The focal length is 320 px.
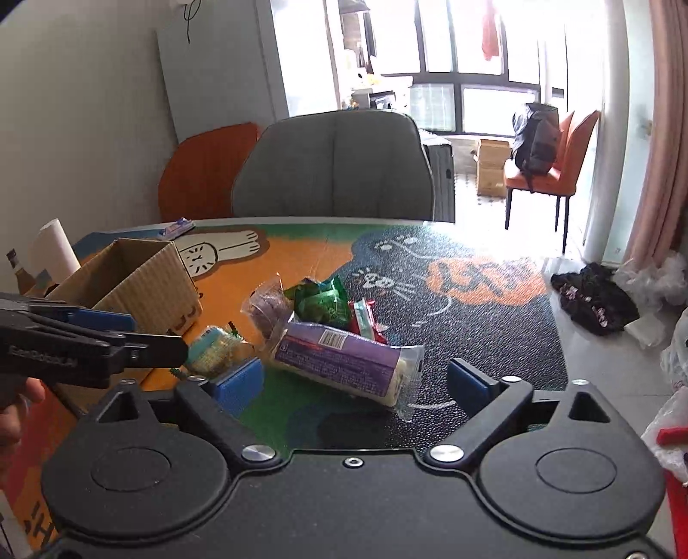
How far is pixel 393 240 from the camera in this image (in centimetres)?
45.6

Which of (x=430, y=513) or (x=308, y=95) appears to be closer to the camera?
(x=430, y=513)

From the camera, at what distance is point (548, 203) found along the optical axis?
213.7 cm

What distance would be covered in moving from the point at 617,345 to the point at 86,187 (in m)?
2.176

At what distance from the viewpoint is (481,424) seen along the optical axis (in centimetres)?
6.8

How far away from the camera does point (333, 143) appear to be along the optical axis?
2.276 feet

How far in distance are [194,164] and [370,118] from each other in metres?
0.655

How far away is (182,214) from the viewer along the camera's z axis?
0.990 m

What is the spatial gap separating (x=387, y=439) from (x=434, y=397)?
0.174ft

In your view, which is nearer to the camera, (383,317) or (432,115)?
(383,317)

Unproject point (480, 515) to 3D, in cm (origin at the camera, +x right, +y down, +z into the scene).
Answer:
(2.1, 3.8, 3.9)

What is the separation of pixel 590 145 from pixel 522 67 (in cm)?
151.6

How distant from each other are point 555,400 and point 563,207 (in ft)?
7.441

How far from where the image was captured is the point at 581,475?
0.134 feet

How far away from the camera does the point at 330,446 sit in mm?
218

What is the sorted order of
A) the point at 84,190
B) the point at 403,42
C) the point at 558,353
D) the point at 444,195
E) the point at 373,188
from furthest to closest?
the point at 403,42 → the point at 444,195 → the point at 84,190 → the point at 373,188 → the point at 558,353

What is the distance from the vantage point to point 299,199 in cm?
73.3

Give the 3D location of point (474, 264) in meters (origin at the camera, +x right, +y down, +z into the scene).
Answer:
(0.153, -0.026, 0.386)

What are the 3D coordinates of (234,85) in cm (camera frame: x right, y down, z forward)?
(-39.5, -66.3, 86.9)

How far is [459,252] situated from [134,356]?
385 millimetres

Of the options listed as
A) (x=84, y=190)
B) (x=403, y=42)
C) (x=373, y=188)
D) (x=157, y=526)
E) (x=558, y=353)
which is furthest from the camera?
(x=403, y=42)

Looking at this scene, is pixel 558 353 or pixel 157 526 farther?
pixel 558 353

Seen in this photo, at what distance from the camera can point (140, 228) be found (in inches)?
27.26
